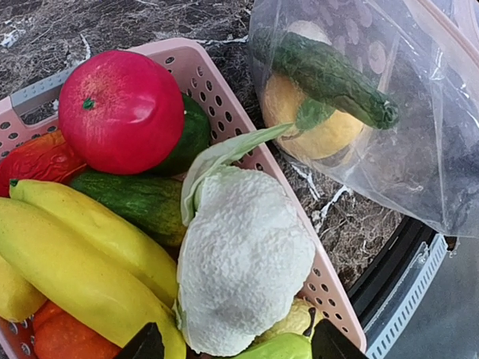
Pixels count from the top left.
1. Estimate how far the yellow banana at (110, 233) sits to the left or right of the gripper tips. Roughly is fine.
Left 7 cm
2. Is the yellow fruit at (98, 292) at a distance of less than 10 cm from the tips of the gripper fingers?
Yes
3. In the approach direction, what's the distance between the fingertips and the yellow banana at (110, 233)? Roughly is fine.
5 cm
